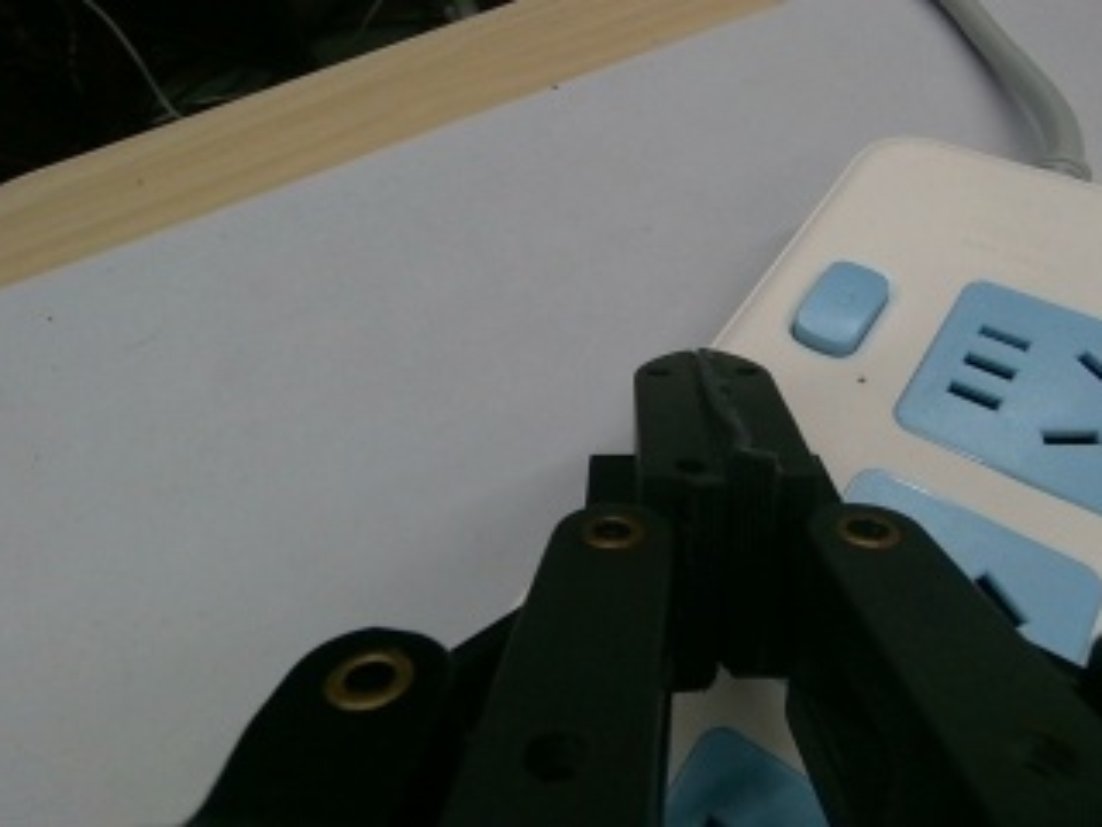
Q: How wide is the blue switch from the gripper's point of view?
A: I'd say 1.2 centimetres.
